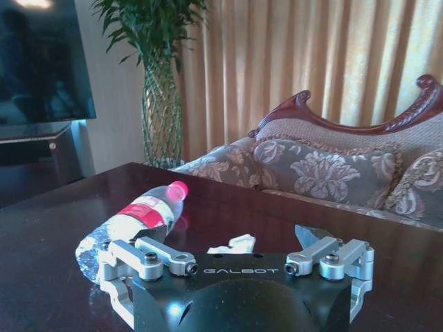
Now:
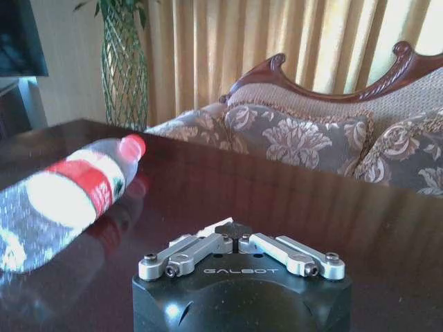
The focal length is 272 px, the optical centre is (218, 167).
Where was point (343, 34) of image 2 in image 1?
[367, 68]
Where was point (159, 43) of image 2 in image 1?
[192, 84]
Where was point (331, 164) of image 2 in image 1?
[360, 195]
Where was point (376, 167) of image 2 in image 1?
[407, 198]
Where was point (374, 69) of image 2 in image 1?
[400, 100]
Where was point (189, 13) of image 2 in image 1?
[219, 57]
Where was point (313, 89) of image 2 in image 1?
[339, 122]
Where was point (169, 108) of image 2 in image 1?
[201, 143]
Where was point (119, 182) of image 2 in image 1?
[170, 220]
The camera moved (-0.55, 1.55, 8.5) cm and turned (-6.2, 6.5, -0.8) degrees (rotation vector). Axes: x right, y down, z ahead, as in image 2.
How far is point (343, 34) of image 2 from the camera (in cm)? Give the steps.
Same point in image 1: (367, 68)
Lens distortion: small
With the camera's turn undone = (367, 68) rotated by (6.2, -6.5, 0.8) degrees = (336, 42)
Shift in y = 42 − 34 = 8 px, too small to triangulate
Depth by eye ≈ 172.9 cm
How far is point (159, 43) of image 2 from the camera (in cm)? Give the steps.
Same point in image 1: (192, 84)
Lens distortion: small
With the camera's turn undone = (192, 84) rotated by (6.2, -6.5, 0.8) degrees = (160, 48)
Shift in y = 48 − 43 = 5 px, too small to triangulate
Depth by eye ≈ 234.6 cm
